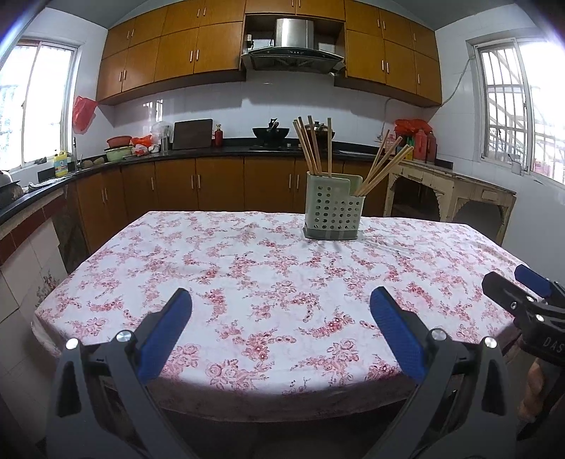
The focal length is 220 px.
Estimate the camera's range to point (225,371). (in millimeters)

That's 189 mm.

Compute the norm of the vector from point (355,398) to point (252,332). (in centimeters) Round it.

I'd say 15 cm.

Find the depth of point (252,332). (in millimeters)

Roughly 244 mm from the viewpoint.

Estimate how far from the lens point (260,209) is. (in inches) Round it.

68 in.

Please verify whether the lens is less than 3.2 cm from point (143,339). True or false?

false

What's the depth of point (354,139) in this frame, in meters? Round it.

Somewhere near 2.05 m.

